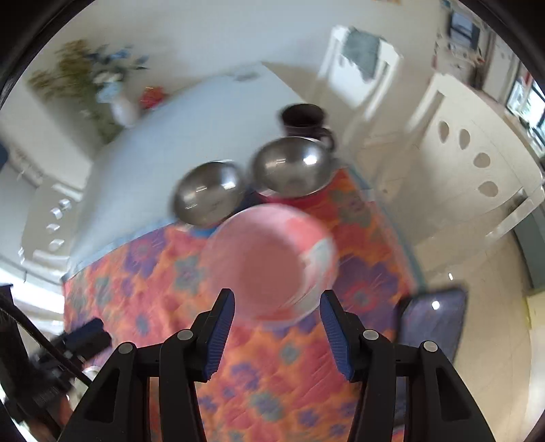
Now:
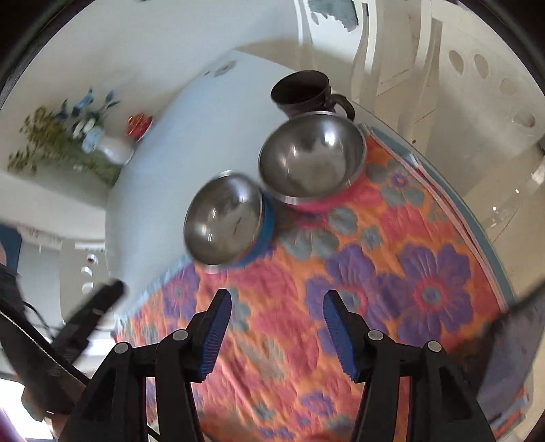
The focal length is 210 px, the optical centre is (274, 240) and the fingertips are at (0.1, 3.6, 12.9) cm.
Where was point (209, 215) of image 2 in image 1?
[200, 188]
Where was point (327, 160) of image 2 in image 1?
[302, 175]
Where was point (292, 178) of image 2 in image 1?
[271, 180]
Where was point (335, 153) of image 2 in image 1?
[310, 172]
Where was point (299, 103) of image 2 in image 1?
[297, 127]
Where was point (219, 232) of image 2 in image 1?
[202, 205]
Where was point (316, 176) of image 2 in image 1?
[290, 185]
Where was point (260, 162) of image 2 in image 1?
[254, 161]
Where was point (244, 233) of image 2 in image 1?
[222, 211]
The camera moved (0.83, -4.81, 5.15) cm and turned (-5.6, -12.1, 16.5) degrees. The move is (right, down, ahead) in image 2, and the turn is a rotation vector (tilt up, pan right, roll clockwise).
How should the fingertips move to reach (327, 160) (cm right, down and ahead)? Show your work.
Match in image 1: (302, 175)
Lens distortion: too large to triangulate
Estimated depth ≈ 22.8 cm
Right of the camera ≈ 6.2 cm
Down from the camera ≈ -9.3 cm
From the fingertips = (right, down, depth) - fingertips = (6.2, -9.3, 22.8) - (0.1, 3.6, 12.9) = (6.1, -12.9, 9.9) cm
Between the fingers? no
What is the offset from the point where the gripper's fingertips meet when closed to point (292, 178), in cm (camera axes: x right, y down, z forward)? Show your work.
Match in image 1: (271, 180)
Lens distortion: small
With the camera's turn undone = (271, 180) rotated by (5.6, 12.1, -16.5) degrees = (295, 154)
Shift in y = 154 - 178 = -24 px
Pixels from centre = 154 - 240 = -86 px
Depth = (focal length × move down - pixels from centre × move ahead) / shift = (210 × (-4.81) - (-86) × 5.15) / (-24) = (-1010.1 - (-442.9)) / (-24) = -567.2 / (-24) = 23.6 cm
Right of the camera ≈ 2.1 cm
Down from the camera ≈ -7.2 cm
From the fingertips = (right, down, depth) - fingertips = (2.1, -7.2, 23.6) - (0.1, 3.6, 12.9) = (2.0, -10.8, 10.7) cm
Between the fingers? no
